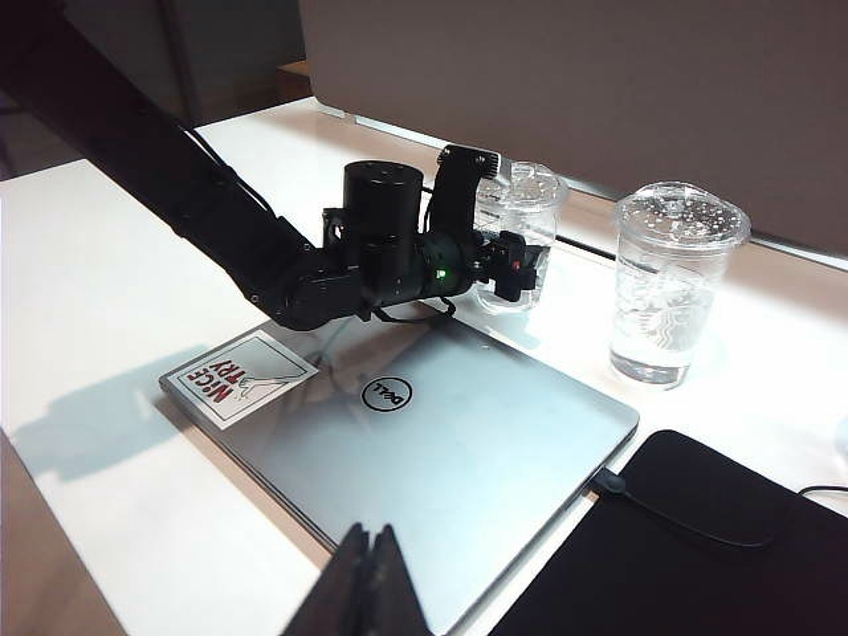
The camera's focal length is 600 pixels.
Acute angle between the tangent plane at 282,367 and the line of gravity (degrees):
89
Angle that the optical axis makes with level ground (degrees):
35
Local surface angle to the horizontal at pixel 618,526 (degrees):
2
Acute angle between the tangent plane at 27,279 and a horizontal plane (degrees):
0
